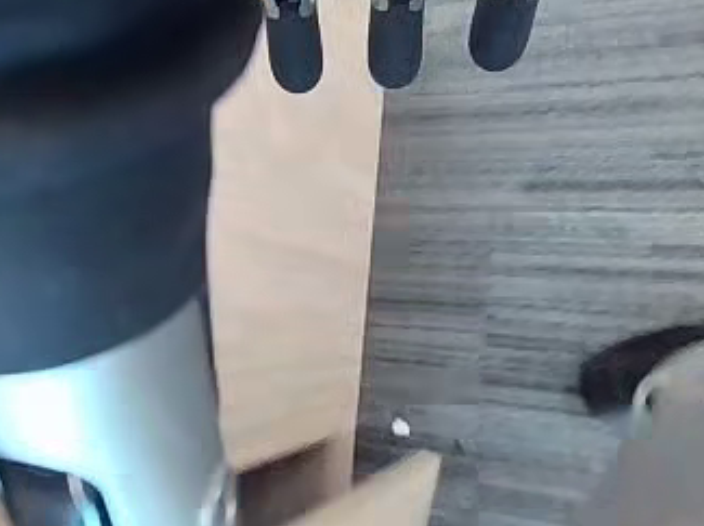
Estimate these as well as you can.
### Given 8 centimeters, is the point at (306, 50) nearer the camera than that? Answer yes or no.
No

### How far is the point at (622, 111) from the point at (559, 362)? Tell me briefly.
From the point at (622, 111) to the point at (559, 362) it is 230 millimeters.

